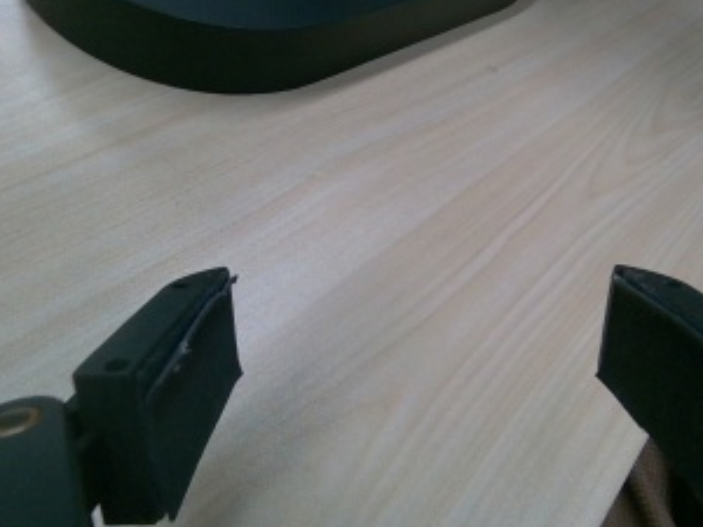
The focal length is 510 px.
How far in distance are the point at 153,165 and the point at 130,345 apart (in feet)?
0.378

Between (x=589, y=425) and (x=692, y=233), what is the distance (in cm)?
12.6

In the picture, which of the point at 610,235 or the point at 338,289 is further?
the point at 610,235

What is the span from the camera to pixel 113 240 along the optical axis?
154mm

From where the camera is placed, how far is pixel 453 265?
184 millimetres

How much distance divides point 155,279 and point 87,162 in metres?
0.047

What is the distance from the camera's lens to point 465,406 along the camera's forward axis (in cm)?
15.7

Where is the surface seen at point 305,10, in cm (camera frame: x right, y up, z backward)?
(-1.7, 9.4, -18.9)

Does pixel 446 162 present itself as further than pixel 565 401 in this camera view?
Yes

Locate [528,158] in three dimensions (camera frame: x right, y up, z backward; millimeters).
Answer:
(80, 48, -227)

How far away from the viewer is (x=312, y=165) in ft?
0.623

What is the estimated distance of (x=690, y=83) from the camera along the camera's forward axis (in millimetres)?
311

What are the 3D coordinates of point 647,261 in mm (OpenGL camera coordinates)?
(128, 1, -214)

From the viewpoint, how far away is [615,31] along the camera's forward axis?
316 mm

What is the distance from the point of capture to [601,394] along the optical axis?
0.173 m

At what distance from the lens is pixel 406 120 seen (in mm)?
217

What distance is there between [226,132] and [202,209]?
3.5cm

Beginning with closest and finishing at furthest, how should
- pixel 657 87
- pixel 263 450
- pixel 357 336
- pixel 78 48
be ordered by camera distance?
pixel 263 450, pixel 357 336, pixel 78 48, pixel 657 87

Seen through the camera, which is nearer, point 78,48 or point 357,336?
point 357,336

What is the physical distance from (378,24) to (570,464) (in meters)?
0.181

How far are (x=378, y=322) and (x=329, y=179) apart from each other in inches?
2.29

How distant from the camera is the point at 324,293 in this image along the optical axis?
16.4cm

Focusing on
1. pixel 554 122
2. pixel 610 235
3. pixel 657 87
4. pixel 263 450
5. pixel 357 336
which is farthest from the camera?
pixel 657 87
